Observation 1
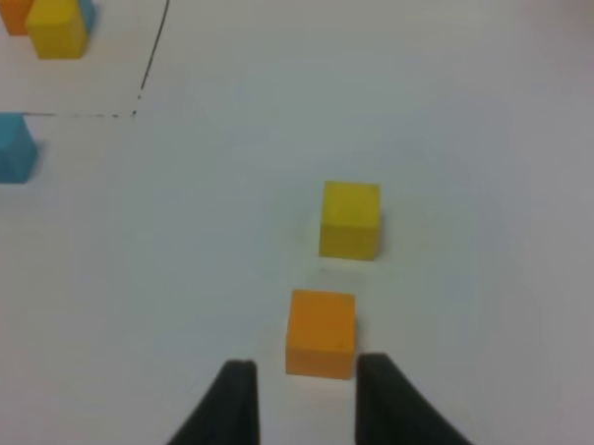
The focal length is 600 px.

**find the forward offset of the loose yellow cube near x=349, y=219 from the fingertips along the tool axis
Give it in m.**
0.286 m

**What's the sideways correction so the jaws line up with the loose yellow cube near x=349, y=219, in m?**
right by 0.053 m

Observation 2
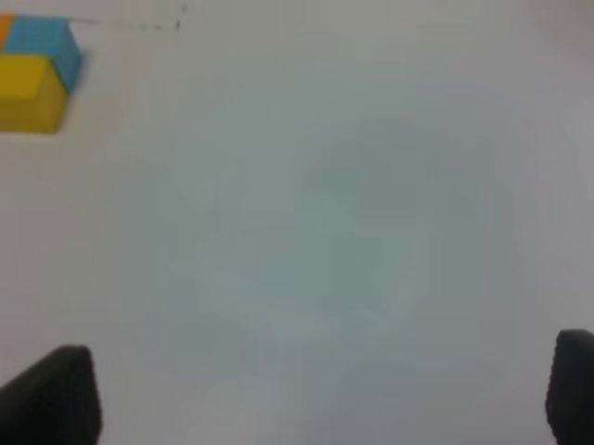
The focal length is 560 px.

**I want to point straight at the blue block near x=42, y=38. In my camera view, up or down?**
up

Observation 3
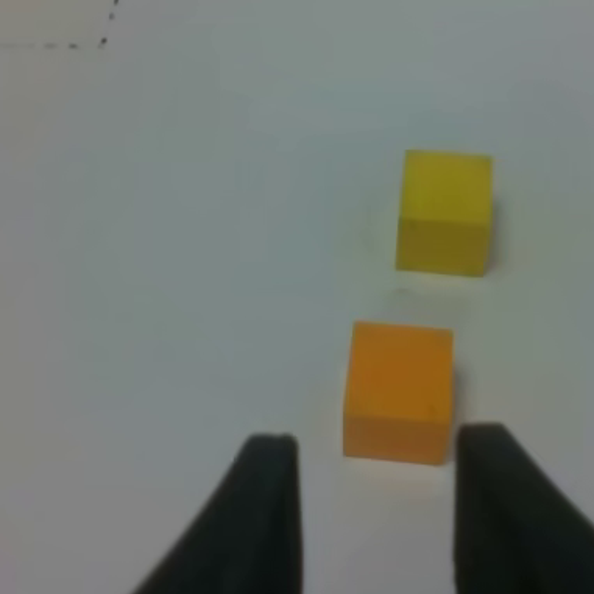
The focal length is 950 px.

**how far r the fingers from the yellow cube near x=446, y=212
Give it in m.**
0.300 m

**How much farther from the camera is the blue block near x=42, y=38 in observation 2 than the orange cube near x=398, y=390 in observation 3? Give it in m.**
0.061 m

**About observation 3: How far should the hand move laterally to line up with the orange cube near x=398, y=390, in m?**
right by 0.028 m

